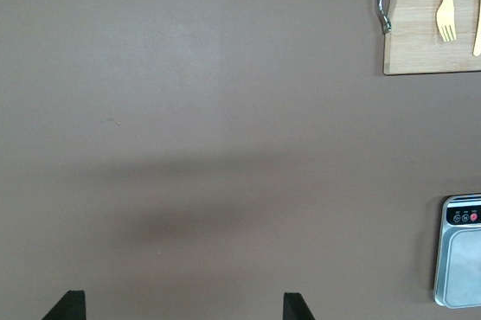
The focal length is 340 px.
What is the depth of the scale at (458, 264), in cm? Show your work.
Actual size ≈ 19.7 cm
Edge pixels: (457, 195), (457, 307)
Size in the image = 307 - 195 = 112 px
Depth = focal length * actual size / size in the image = 340 * 19.7 / 112 = 59.8 cm
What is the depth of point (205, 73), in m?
0.489
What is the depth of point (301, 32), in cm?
48.6
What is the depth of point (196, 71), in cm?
48.7
